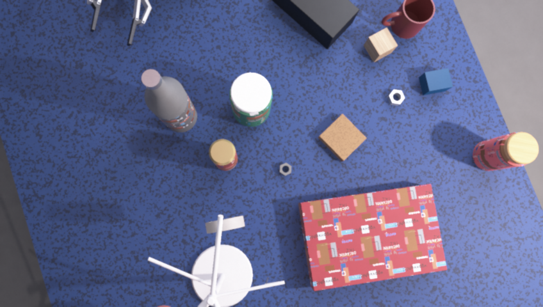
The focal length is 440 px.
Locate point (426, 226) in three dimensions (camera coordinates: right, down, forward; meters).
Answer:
(0.336, 0.159, 0.958)

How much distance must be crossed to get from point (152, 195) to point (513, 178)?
2.746ft

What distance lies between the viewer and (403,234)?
3.129ft

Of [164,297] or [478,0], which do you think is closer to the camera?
[164,297]

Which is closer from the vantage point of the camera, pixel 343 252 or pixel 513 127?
pixel 343 252

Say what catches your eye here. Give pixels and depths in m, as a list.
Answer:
- cube (380,45): 1.008 m
- box (371,236): 0.950 m
- jar (506,151): 0.901 m
- bottle (168,101): 0.799 m

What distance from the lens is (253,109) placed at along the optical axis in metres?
0.876

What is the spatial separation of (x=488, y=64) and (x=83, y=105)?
1577 mm

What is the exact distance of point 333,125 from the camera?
1007 millimetres

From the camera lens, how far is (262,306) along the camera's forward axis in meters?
0.973

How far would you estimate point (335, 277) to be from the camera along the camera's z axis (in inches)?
36.86

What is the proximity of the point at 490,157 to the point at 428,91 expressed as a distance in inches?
7.84

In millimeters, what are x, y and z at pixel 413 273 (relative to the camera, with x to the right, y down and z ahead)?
(305, 257, 944)

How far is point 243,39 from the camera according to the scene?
104.7 centimetres

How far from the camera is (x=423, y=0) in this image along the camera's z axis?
100.4 centimetres

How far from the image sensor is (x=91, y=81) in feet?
3.344

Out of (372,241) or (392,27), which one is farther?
(392,27)

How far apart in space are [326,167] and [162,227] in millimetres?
394
